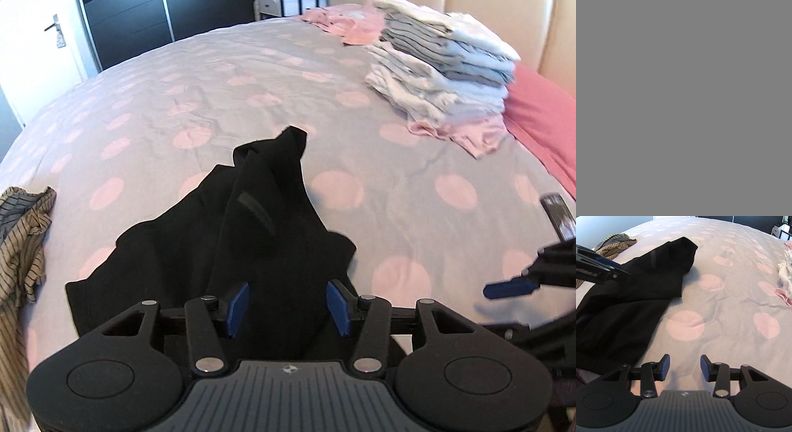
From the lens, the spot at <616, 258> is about 443 mm away.
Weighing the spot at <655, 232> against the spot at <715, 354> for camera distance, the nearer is the spot at <715, 354>.
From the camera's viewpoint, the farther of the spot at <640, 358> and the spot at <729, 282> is the spot at <729, 282>.
